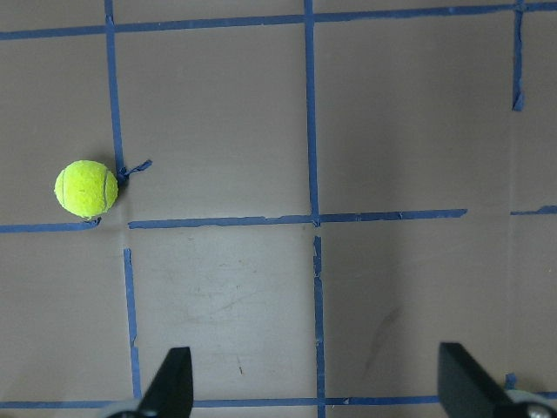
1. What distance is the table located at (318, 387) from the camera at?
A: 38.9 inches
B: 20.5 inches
B
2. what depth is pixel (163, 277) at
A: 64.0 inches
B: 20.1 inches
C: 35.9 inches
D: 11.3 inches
B
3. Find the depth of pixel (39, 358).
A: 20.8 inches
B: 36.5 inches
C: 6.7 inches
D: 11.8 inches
A
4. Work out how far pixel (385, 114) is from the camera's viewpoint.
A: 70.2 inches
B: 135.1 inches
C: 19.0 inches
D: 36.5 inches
C
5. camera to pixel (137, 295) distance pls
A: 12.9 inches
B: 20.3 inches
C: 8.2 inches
B
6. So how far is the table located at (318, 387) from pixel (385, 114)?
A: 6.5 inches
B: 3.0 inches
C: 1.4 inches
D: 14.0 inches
D
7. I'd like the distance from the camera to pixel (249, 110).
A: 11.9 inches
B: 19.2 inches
B
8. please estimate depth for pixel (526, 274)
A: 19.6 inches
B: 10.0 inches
A
